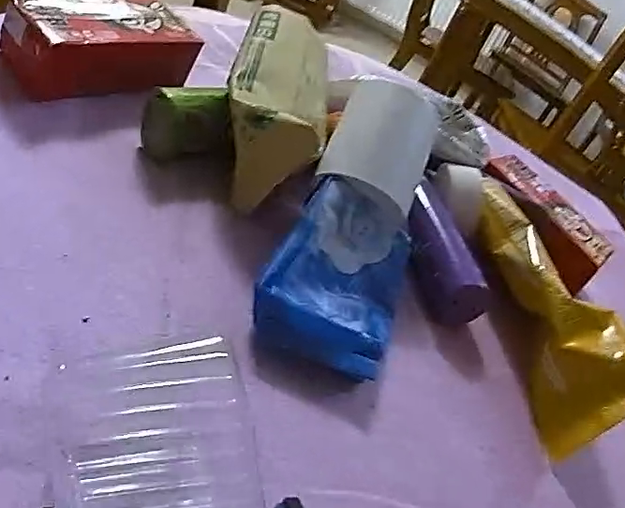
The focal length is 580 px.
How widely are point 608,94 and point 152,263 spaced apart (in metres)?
1.627

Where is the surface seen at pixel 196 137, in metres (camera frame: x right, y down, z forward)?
(-0.047, -0.050, 0.239)

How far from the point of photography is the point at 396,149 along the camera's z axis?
0.231m

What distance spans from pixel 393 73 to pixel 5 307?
35.8cm

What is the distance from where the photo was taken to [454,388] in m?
0.208

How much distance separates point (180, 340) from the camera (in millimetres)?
167

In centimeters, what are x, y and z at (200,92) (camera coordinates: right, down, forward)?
(-4.4, -6.9, 23.6)

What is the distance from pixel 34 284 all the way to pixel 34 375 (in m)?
0.034

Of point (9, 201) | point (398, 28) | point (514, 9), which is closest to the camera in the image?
point (9, 201)

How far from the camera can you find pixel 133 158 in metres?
0.227

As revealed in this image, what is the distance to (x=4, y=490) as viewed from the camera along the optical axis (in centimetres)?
11.1

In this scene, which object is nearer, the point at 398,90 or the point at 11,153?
the point at 11,153

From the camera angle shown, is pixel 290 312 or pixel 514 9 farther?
pixel 514 9

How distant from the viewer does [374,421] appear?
0.585 ft

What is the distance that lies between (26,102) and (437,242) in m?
0.185

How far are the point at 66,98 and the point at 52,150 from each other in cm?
4.5

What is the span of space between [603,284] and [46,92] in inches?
13.36

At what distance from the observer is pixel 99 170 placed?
0.698 ft

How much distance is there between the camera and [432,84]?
1.993 metres

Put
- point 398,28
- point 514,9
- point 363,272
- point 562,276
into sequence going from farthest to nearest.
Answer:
point 398,28, point 514,9, point 562,276, point 363,272

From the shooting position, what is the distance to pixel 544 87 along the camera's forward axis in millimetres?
2698

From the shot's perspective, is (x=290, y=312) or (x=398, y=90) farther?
(x=398, y=90)

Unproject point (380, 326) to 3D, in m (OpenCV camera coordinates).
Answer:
(0.024, 0.024, 0.198)
